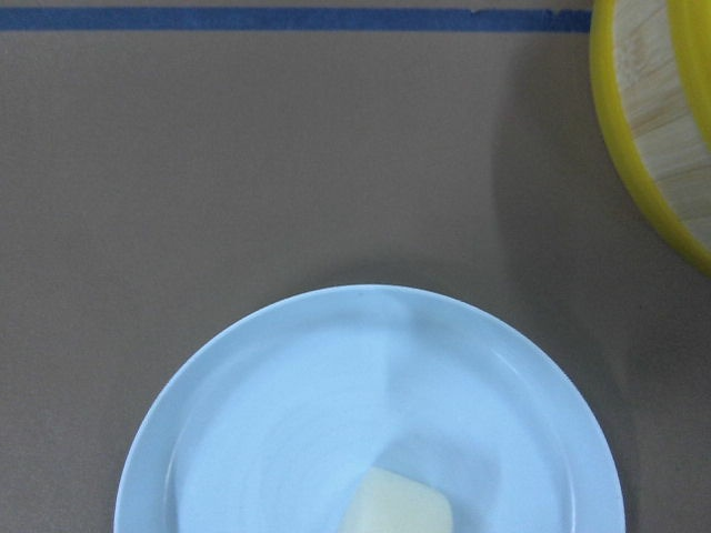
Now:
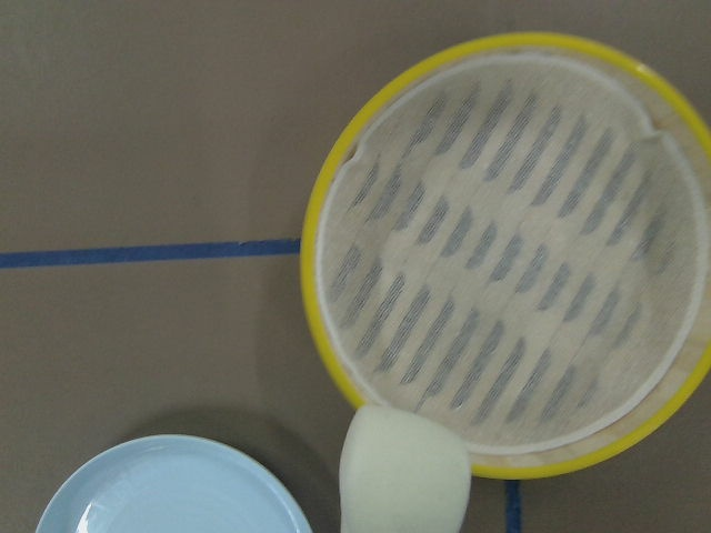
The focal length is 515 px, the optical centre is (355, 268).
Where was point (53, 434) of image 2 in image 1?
[154, 295]
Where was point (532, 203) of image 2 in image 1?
out of view
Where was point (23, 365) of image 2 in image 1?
[110, 181]
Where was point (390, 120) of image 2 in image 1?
out of view
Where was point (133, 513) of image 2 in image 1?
[284, 426]
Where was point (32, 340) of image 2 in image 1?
[128, 140]
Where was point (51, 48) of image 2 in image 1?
out of view
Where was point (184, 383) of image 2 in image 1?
[377, 220]
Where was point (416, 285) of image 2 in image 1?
out of view
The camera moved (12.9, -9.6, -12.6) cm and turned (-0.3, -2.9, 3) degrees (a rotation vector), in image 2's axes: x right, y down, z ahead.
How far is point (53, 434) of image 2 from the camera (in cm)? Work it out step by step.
Same point in image 1: (154, 295)
Lens distortion: small
With the camera's turn undone = (154, 295) rotated by (0.3, 2.9, -3) degrees = (185, 301)
Parallax in y = 301 - 434 = -133 px
Pixels from centre = 301 - 268 = 33 px
Depth = (focal length · move down - pixels from centre · move ahead) / parallax = (515 · (-9.6) - 33 · (-12.6)) / (-133) = (-4944 - (-415.8)) / (-133) = -4528.2 / (-133) = 34.0 cm
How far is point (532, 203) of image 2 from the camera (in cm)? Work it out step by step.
Same point in image 1: out of view, so can't triangulate
Estimated depth ≈ 29.6 cm
